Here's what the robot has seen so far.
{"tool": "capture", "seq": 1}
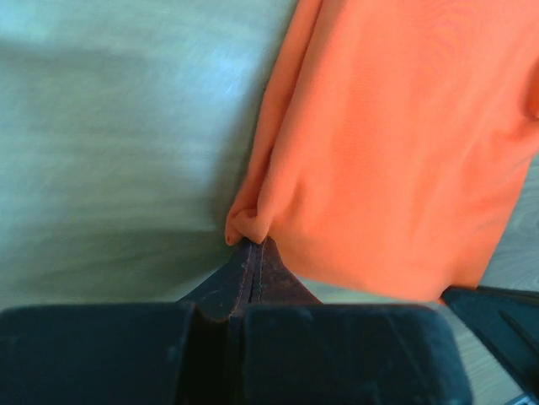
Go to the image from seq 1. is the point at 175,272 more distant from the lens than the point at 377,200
No.
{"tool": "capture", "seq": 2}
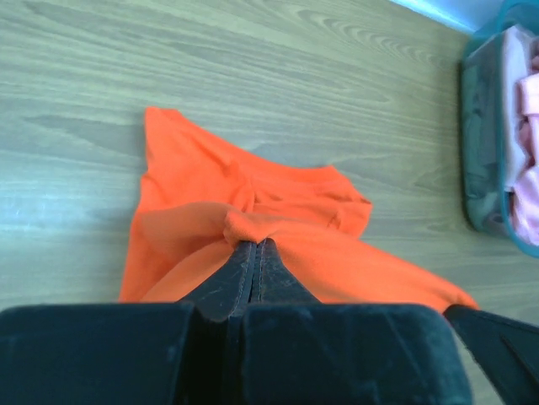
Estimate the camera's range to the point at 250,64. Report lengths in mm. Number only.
349
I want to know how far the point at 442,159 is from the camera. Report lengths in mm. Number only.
471
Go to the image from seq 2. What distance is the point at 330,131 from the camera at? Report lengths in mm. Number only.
389
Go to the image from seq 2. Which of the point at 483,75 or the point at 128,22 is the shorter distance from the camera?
point at 128,22
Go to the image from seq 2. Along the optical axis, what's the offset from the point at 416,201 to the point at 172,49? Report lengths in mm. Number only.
-130
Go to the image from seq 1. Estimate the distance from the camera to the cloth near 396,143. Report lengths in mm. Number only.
157
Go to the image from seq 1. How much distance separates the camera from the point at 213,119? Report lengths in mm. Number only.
127
